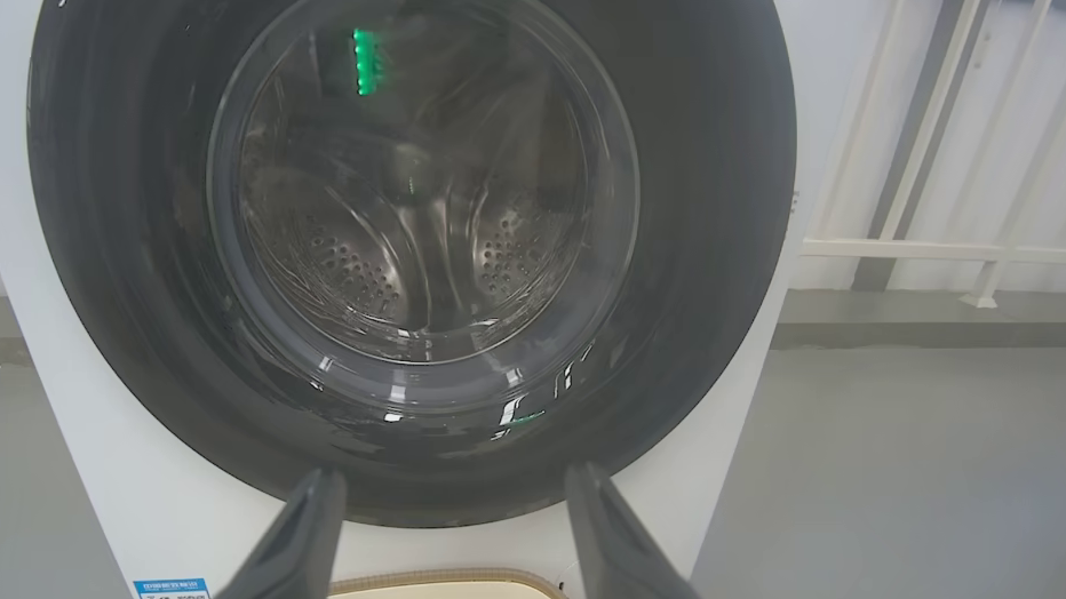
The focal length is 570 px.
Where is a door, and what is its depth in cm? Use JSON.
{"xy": [709, 271], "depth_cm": 38.8}
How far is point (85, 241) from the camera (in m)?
0.342
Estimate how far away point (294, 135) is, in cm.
37.8
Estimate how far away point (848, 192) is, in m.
1.291
